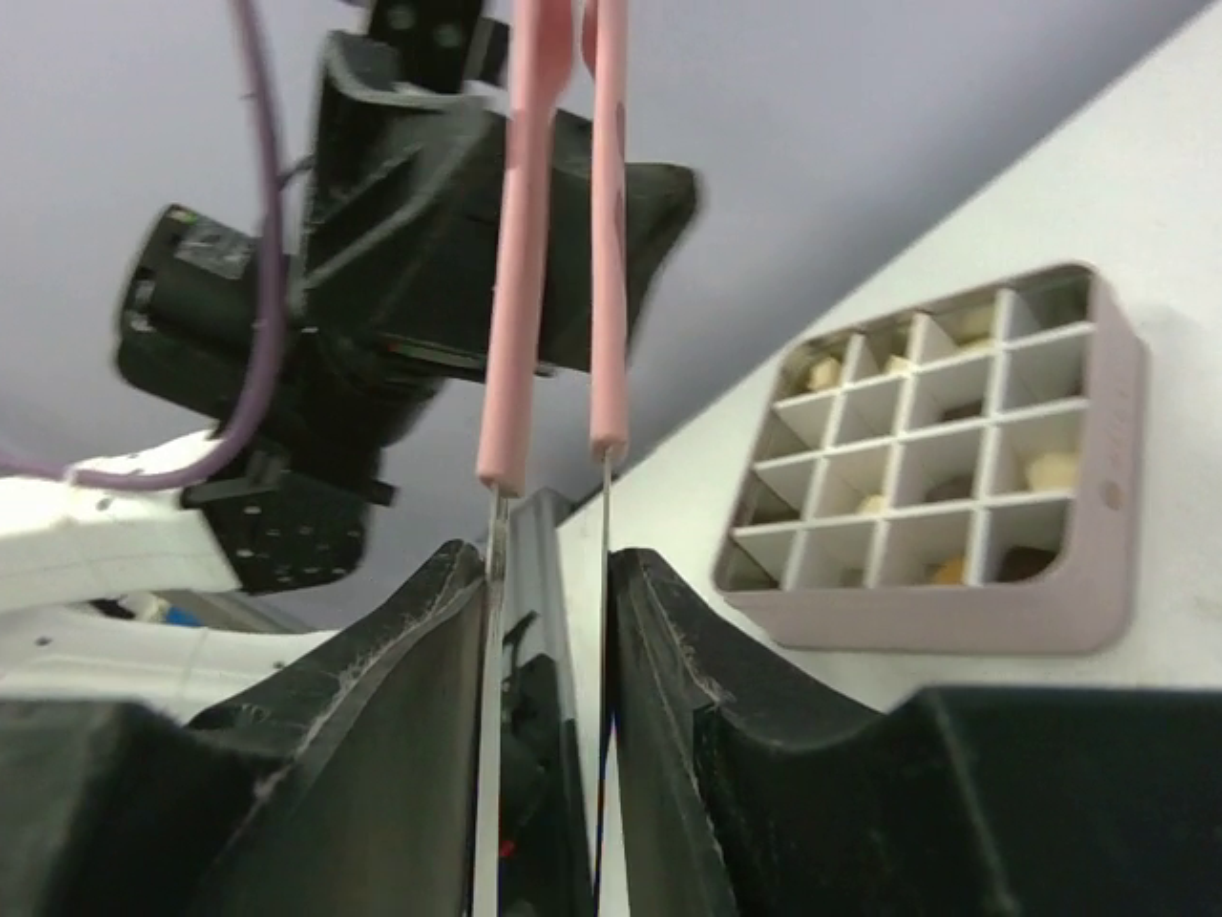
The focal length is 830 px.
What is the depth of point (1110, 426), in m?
0.352
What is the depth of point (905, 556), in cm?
39.3
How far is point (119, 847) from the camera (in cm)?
3.2
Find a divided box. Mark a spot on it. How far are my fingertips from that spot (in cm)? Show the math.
Where the fingertips would meet: pixel (547, 559), depth ~ 14.9 cm
Divided box: pixel (932, 526), depth ~ 37.9 cm
Ahead = object depth - fingertip depth = 37.9 - 14.9 = 23.0 cm
Right of the fingertips ~ 17.2 cm
Down from the fingertips ~ 1.3 cm
Total distance = sqrt(ahead**2 + right**2 + down**2) = sqrt(23.0**2 + 17.2**2 + 1.3**2) = 28.7 cm
